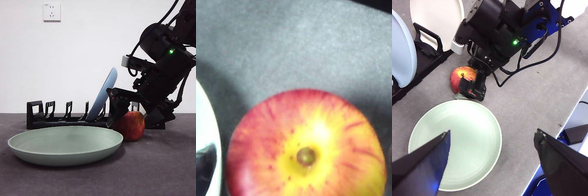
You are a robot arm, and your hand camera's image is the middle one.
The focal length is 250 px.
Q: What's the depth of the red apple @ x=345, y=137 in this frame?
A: 9.7 centimetres
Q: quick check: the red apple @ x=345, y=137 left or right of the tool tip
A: Right
